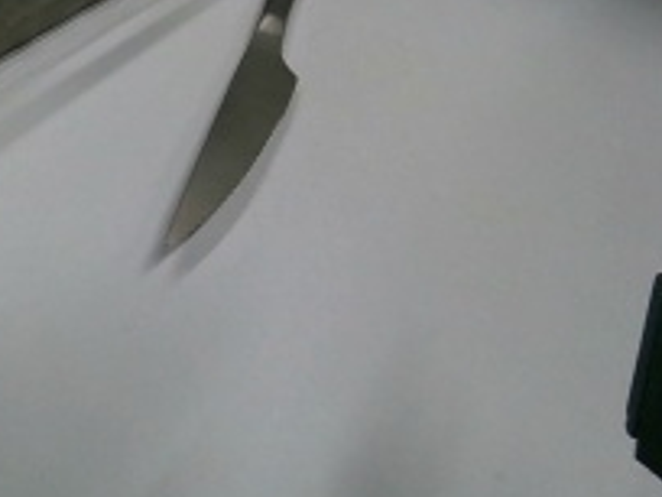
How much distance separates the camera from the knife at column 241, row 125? about 22 centimetres
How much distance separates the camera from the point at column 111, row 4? about 26 centimetres
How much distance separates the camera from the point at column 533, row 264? about 22 centimetres
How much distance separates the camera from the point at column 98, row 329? about 16 centimetres
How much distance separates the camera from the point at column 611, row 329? about 20 centimetres
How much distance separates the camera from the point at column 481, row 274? about 21 centimetres
